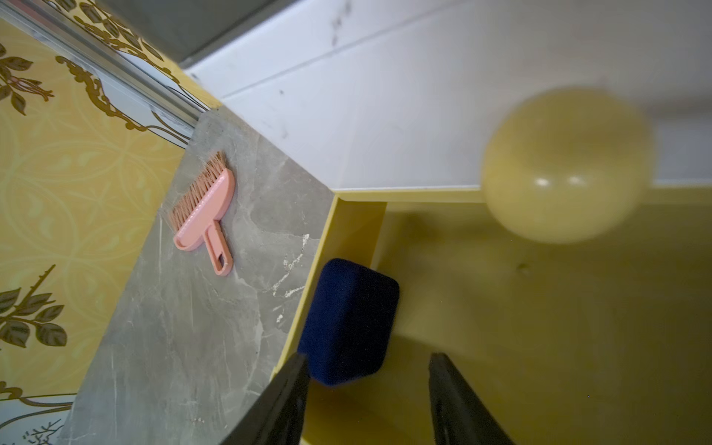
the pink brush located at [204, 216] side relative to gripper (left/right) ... Left.
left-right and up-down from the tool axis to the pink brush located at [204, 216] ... Left 9 in, down 2 in.
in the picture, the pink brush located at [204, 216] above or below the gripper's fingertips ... Above.
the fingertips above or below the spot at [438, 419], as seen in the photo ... Above.
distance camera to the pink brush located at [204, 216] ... 13 in.
